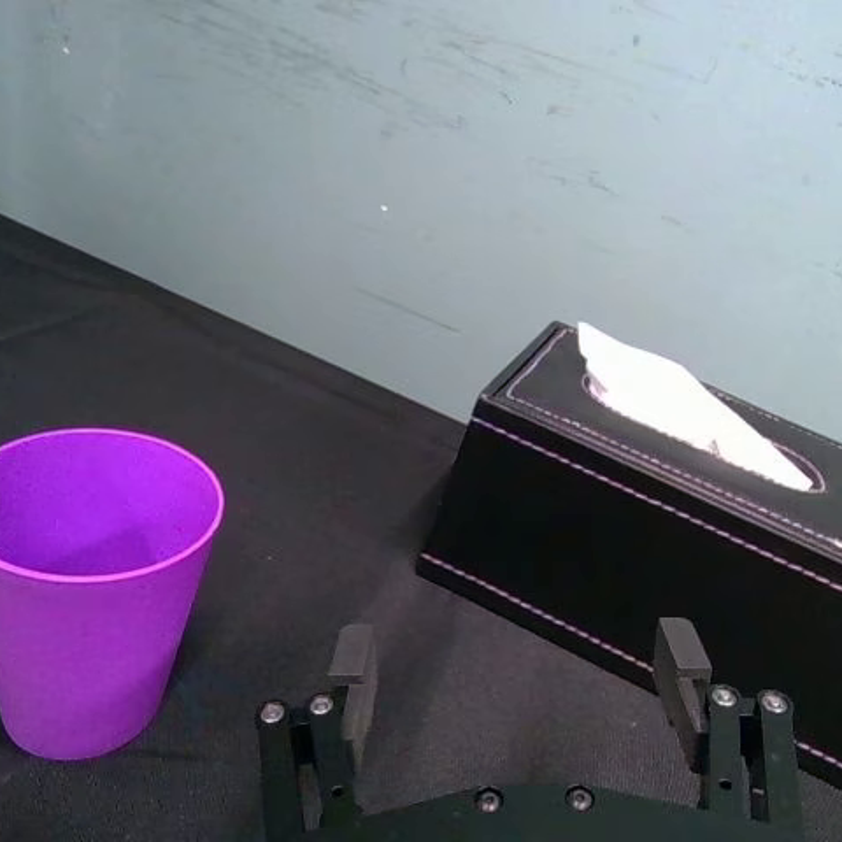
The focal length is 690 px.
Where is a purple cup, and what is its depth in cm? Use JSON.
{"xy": [79, 595], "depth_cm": 15.6}
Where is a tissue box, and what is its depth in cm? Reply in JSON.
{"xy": [693, 525], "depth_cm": 25.9}
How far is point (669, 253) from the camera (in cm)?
60.5
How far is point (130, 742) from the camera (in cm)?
21.0
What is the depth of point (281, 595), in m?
0.279
